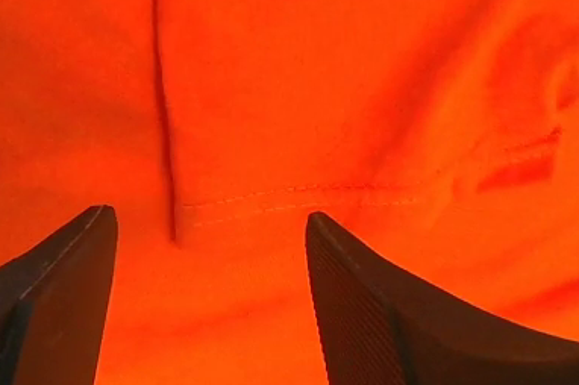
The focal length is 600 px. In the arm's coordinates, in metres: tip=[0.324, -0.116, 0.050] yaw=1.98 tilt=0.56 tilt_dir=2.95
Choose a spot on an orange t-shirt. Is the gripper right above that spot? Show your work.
Orange t-shirt: at (220, 11)
Going straight down, the gripper lands at: (170, 169)
Error right in the picture: about 0.015 m
Error up in the picture: about 0.046 m
Picture right, in the arm's axes = (cos(yaw), sin(yaw)) = (cos(1.98), sin(1.98)) = (-0.398, 0.917)
Picture up, in the arm's axes = (-sin(yaw), cos(yaw)) = (-0.917, -0.398)
Move = error right * picture right + error up * picture up = 0.015 * (-0.398, 0.917) + 0.046 * (-0.917, -0.398) = (-0.048, -0.005) m
Target = tip + move = (0.324, -0.116) + (-0.048, -0.005) = (0.276, -0.121) m
Length of the move = sqrt((-0.048)^2 + (-0.005)^2) = 0.048 m
Lined up (within 0.02 m)? 0.048 >= 0.02, so no
